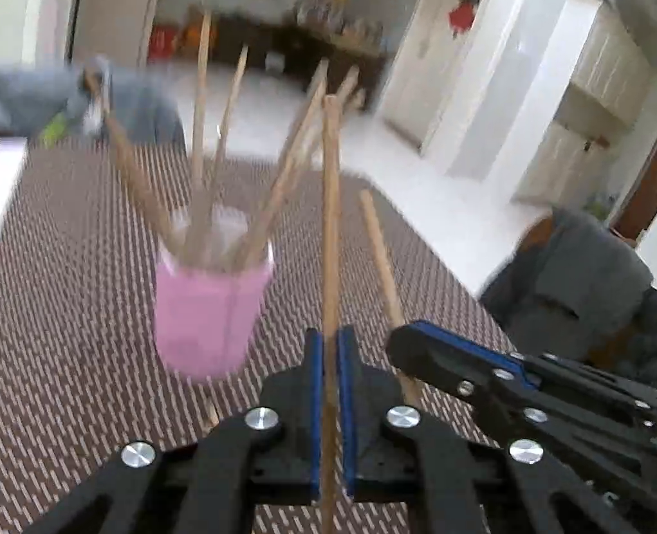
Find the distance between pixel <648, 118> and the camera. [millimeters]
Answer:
3367 millimeters
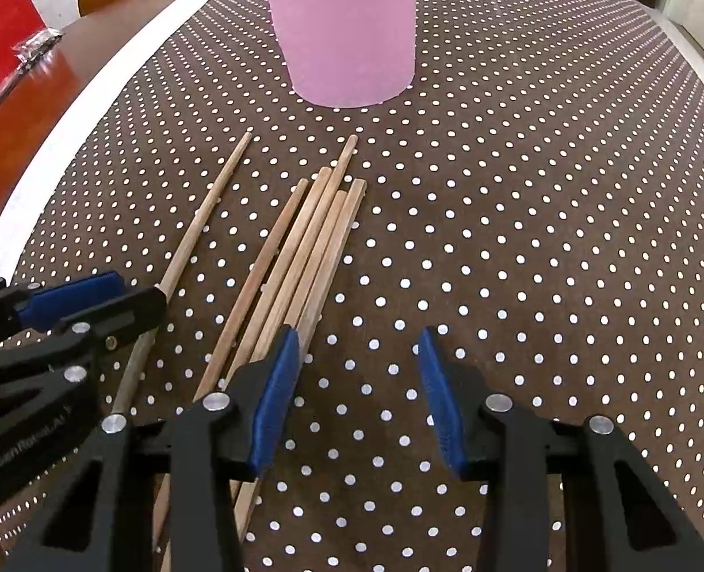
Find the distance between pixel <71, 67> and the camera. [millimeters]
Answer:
308 millimeters
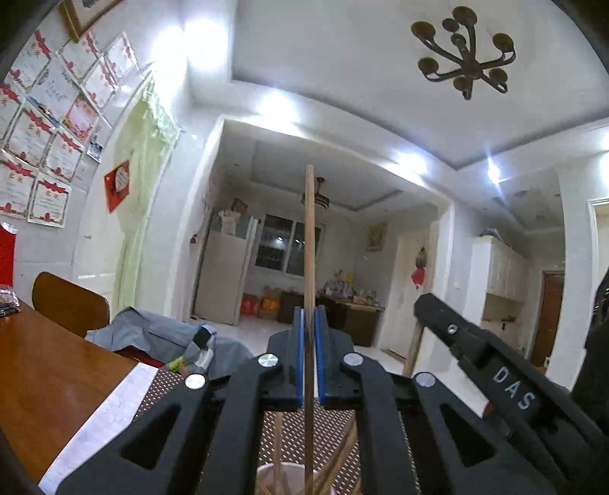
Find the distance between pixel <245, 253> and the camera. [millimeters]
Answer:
3525 millimeters
